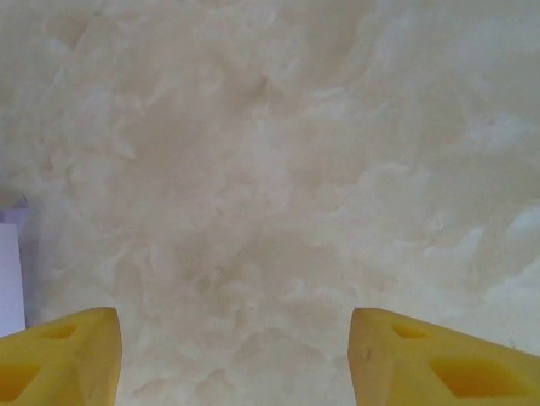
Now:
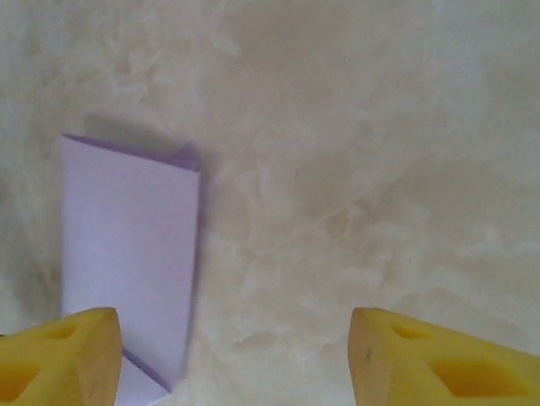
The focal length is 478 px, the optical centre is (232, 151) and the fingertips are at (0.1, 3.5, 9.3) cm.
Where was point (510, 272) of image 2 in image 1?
[311, 310]
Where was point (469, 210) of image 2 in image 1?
[285, 268]
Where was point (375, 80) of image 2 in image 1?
[225, 177]
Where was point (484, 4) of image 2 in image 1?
[287, 125]
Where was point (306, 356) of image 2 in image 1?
[186, 395]
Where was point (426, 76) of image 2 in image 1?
[256, 174]
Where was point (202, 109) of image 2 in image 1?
[107, 199]
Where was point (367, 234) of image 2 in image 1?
[223, 291]
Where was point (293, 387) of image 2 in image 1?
out of view
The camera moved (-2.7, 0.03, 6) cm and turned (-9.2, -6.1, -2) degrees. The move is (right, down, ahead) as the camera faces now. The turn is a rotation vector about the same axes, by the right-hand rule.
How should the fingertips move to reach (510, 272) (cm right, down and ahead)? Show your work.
In image 1: (311, 310)
Lens distortion: small
Corrected for the turn = (311, 310) rotated by (9.2, 6.1, 2) degrees = (356, 234)
Shift in x = 356 - 510 = -154 px
Pixels from centre = 356 - 232 = 124 px
Depth = (focal length * move right - pixels from centre * move ahead) / shift = (478 * (-2.7) - 124 * 6) / (-154) = (-1290.6 - 744) / (-154) = -2034.6 / (-154) = 13.2 cm
Right of the camera = (x - centre x) * depth / focal length = (510 - 232) * 13.2 / 478 = 7.7 cm
Down from the camera = (y - centre y) * depth / focal length = (272 - 151) * 13.2 / 478 = 3.3 cm
From the fingertips = (right, down, depth) - fingertips = (7.7, 3.3, 13.2) - (0.1, 3.5, 9.3) = (7.6, -0.2, 3.9) cm
Between the fingers? no
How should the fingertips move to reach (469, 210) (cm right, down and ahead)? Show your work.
In image 1: (285, 268)
Lens distortion: small
Corrected for the turn = (285, 268) rotated by (9.2, 6.1, 2) degrees = (333, 193)
Shift in x = 333 - 469 = -136 px
Pixels from centre = 333 - 232 = 101 px
Depth = (focal length * move right - pixels from centre * move ahead) / shift = (478 * (-2.7) - 101 * 6) / (-136) = (-1290.6 - 606) / (-136) = -1896.6 / (-136) = 13.9 cm
Right of the camera = (x - centre x) * depth / focal length = (469 - 232) * 13.9 / 478 = 6.9 cm
Down from the camera = (y - centre y) * depth / focal length = (210 - 151) * 13.9 / 478 = 1.7 cm
From the fingertips = (right, down, depth) - fingertips = (6.9, 1.7, 13.9) - (0.1, 3.5, 9.3) = (6.8, -1.8, 4.6) cm
Between the fingers? no
